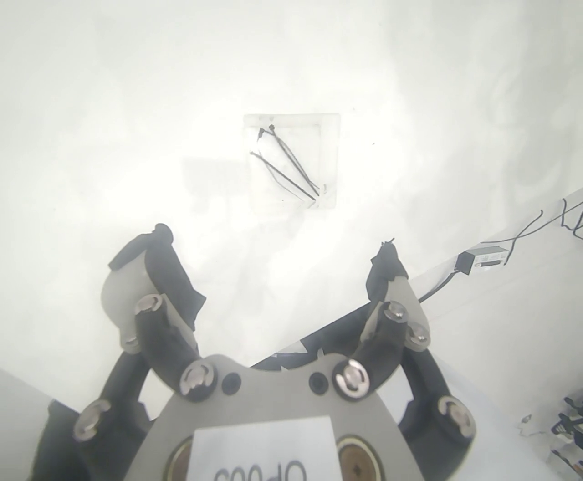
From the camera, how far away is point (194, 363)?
0.061 m

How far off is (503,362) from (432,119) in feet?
8.376

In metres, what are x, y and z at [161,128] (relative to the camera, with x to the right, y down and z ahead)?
(-0.121, -0.112, 0.205)

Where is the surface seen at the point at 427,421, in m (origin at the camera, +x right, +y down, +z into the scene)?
(0.046, 0.057, 0.063)

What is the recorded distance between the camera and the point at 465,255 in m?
1.205

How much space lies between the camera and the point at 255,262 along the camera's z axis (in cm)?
27.5

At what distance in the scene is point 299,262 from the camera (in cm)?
28.8

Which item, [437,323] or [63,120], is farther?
[437,323]

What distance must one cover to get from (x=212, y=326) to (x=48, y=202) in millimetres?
235

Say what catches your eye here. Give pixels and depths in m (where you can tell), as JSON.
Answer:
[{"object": "small clear square tray", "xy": [330, 136]}, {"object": "small power adapter", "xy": [483, 259], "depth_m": 1.205}]

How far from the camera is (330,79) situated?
218mm

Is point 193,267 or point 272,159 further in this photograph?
point 193,267

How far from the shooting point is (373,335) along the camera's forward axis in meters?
0.076

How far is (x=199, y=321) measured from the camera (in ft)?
0.954

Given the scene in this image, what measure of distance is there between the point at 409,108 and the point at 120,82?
30.8 centimetres

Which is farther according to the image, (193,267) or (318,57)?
(193,267)

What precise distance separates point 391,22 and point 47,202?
40.1 cm

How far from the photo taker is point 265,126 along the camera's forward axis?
22.2 cm
